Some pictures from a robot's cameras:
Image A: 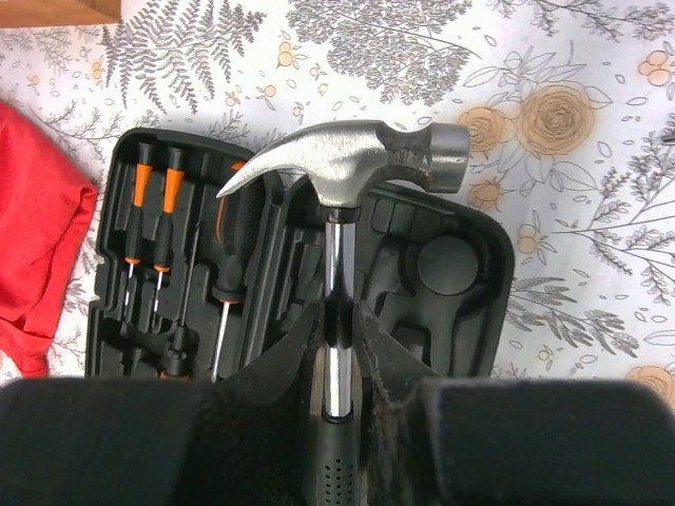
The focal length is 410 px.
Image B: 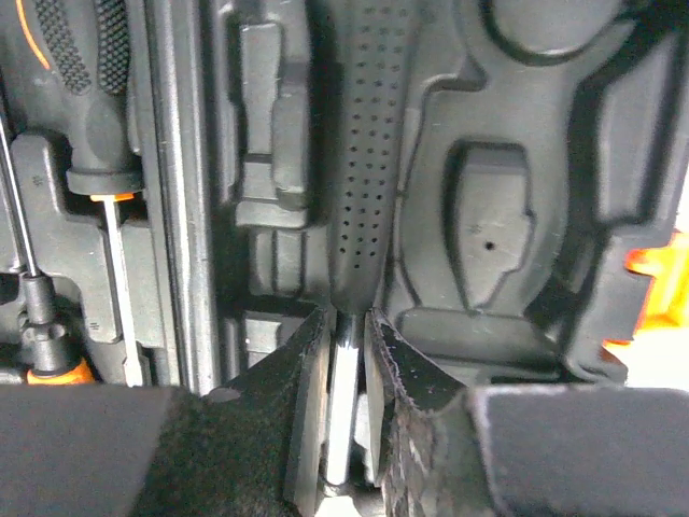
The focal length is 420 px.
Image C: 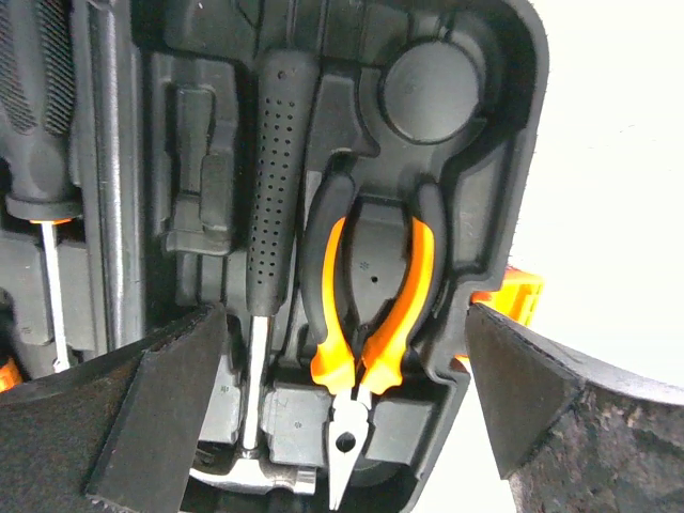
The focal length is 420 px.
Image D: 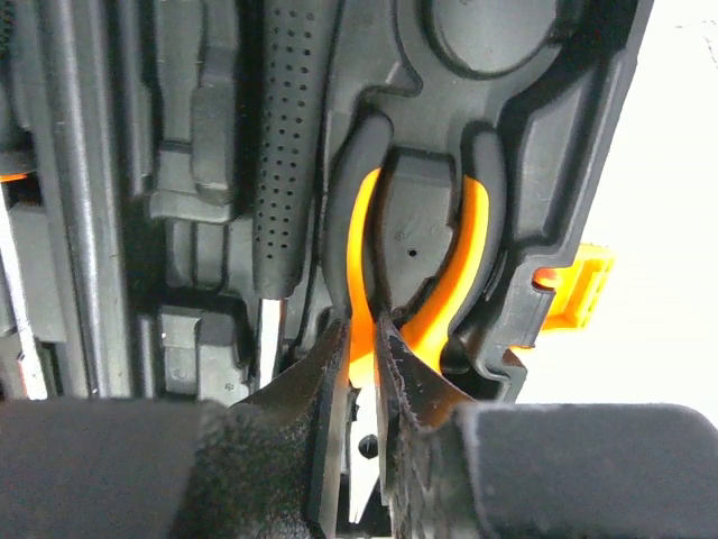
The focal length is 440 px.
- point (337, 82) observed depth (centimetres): 11.9
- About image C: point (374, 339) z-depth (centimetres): 18.3
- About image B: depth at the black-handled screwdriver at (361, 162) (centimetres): 11.9
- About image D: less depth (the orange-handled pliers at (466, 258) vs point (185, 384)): orange-handled pliers at (466, 258)
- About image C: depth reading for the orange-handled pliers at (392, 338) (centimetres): 17.7
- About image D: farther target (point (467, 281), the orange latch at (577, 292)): orange latch at (577, 292)
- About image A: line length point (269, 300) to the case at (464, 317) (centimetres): 12.5
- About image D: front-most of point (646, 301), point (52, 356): point (52, 356)
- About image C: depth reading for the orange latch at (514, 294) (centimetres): 19.8
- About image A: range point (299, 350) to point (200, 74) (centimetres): 28.5
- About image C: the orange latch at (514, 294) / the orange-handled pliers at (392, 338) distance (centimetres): 6.6
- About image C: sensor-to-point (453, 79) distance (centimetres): 15.0
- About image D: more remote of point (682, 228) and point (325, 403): point (682, 228)
